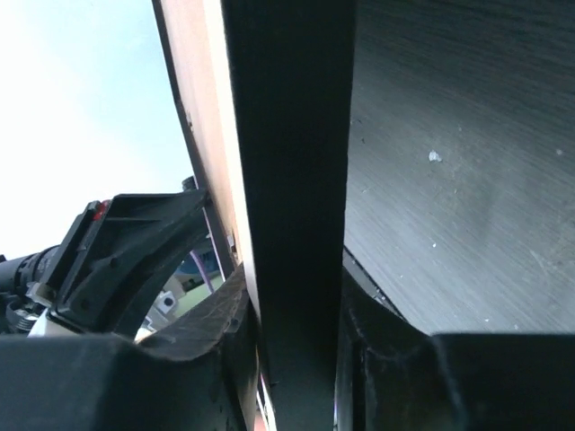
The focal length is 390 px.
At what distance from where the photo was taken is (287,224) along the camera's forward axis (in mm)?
80

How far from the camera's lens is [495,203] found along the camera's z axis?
0.516ft

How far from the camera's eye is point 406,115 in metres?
0.190

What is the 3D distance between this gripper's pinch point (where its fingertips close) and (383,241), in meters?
0.164

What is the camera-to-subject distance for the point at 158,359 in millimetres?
45

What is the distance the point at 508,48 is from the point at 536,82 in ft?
0.046

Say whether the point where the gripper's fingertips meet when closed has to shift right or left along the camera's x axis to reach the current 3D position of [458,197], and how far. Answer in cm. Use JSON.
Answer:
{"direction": "right", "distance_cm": 7.7}

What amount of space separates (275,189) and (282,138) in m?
0.011

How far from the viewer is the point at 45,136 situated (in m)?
0.737

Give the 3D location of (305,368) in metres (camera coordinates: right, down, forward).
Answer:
(0.005, 0.042, 0.104)

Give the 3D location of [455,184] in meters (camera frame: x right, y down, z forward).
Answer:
(0.079, -0.014, 0.178)

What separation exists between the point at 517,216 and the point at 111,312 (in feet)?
0.864

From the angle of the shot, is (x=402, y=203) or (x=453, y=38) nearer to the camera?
(x=453, y=38)

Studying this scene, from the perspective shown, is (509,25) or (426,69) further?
(426,69)

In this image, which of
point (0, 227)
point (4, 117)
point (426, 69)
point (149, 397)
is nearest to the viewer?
point (149, 397)

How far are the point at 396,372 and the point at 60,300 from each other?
26.7cm

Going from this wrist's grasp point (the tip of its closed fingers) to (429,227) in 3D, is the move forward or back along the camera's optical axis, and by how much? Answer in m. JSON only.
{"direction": "forward", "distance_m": 0.071}

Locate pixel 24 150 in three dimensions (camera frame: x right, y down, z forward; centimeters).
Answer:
(-48.4, -12.0, 73.5)

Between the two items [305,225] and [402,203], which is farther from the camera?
[402,203]

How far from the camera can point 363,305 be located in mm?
95

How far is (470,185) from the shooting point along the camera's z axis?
0.167 metres

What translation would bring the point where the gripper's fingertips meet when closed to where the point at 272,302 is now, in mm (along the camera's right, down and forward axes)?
(-7, 0, -59)

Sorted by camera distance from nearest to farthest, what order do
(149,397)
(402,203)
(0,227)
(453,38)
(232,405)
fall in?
(149,397)
(232,405)
(453,38)
(402,203)
(0,227)

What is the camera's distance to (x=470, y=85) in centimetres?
14.1

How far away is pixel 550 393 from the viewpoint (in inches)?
1.18

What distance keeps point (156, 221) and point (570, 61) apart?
26.2cm
